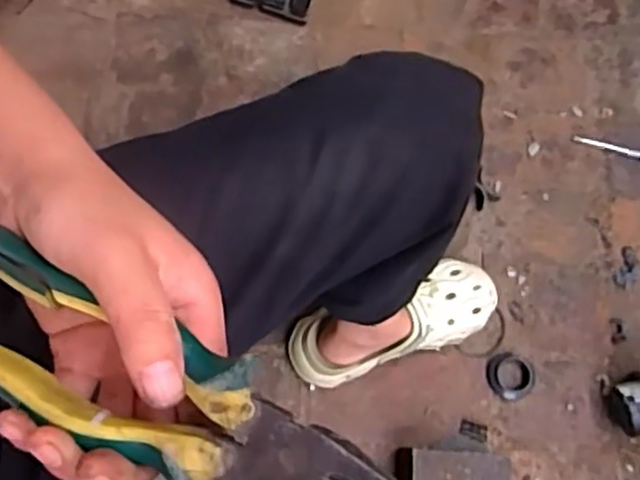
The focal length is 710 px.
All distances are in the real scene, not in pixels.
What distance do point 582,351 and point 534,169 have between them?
0.25 m

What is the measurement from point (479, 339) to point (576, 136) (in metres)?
0.33

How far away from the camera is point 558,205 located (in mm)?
1011

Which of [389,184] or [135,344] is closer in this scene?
[135,344]

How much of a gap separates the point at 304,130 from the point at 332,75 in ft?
0.19

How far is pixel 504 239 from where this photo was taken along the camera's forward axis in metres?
0.99

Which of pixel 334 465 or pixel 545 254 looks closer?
pixel 334 465

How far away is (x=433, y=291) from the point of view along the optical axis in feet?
2.92

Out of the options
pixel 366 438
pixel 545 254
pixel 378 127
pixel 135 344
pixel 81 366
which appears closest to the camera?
pixel 135 344

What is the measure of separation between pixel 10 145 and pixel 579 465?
842 mm

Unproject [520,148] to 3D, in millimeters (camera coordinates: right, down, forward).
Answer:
(277, -128, 1023)

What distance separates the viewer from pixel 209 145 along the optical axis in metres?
0.48

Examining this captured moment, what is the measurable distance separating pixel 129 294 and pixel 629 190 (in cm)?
92.7

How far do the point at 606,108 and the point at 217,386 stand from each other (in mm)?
947

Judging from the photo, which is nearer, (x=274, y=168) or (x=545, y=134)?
(x=274, y=168)

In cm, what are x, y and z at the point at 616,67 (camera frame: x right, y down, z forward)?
(42.3, -24.9, 106.4)

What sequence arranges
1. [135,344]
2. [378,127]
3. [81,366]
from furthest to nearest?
[378,127], [81,366], [135,344]

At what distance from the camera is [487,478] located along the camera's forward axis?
0.84 metres

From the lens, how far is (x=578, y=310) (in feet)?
3.19

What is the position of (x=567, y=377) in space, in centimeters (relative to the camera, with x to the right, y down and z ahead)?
(30.9, 17.2, 93.6)

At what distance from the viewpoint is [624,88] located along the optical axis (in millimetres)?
1058

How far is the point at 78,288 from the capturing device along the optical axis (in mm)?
257

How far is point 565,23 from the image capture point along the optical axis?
3.533ft
